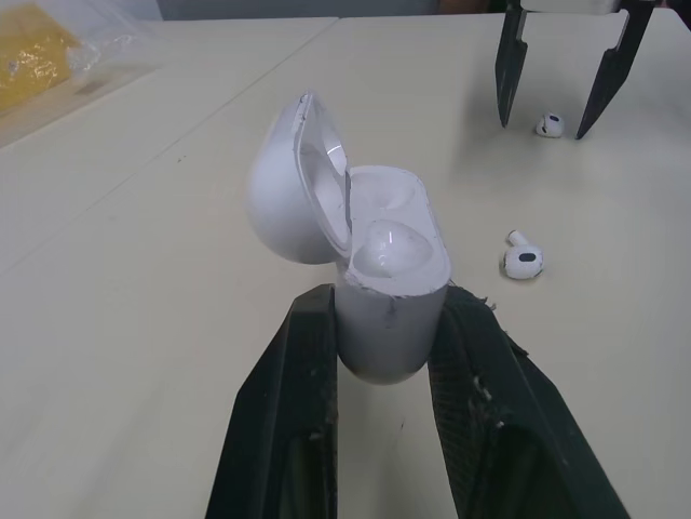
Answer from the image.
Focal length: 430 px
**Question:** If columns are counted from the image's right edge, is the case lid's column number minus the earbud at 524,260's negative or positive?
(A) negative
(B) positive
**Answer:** B

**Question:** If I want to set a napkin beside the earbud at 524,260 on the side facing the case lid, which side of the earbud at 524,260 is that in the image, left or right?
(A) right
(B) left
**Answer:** B

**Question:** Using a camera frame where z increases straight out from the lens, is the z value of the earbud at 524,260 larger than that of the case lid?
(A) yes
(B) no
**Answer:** A

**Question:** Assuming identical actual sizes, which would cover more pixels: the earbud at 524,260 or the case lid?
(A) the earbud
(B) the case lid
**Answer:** B

